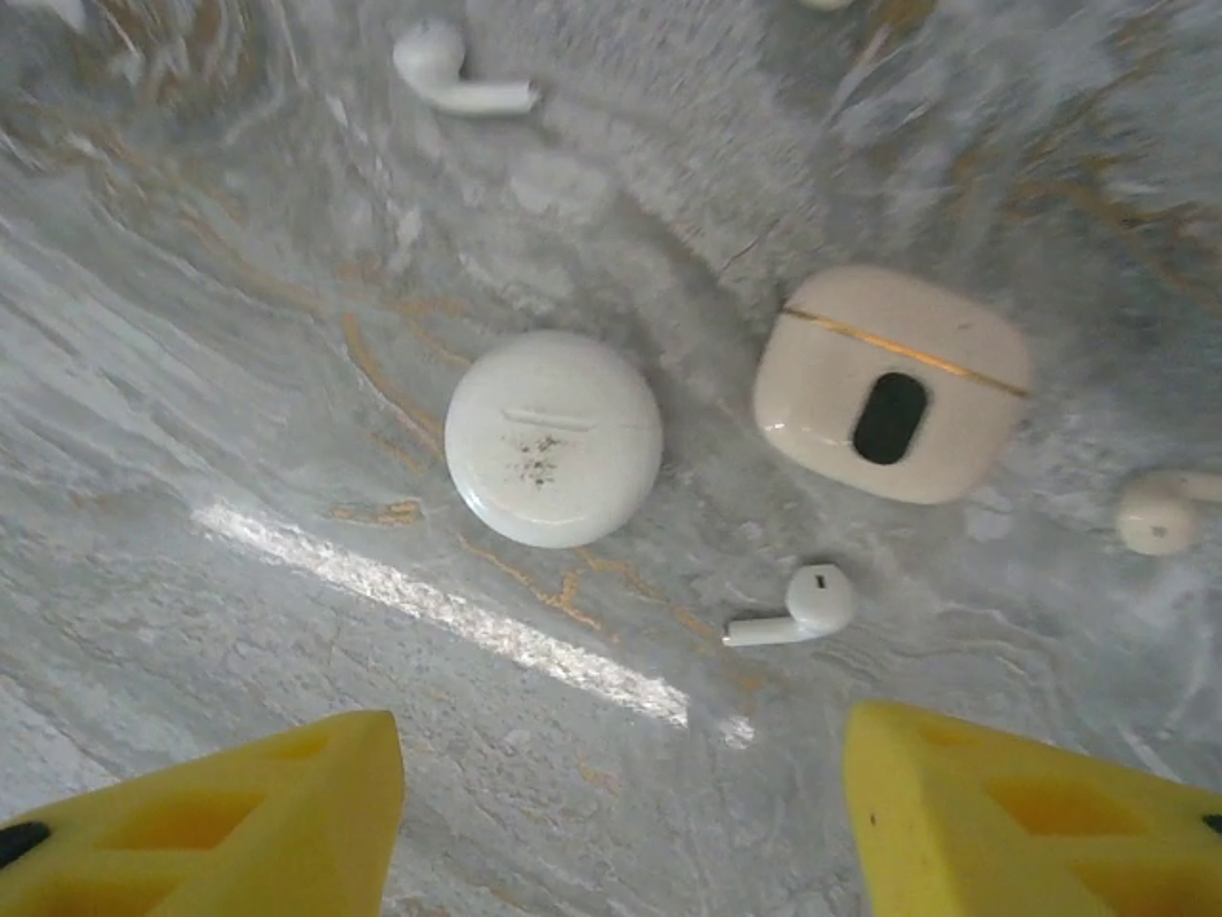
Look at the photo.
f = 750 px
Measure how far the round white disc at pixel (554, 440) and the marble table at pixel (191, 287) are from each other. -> Somewhere around 10.3 cm.
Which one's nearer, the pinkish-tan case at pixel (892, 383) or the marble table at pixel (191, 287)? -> The pinkish-tan case is in front.
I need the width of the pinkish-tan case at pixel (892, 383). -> About 5.1 cm across.
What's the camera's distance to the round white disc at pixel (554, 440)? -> Its depth is about 16.2 cm.
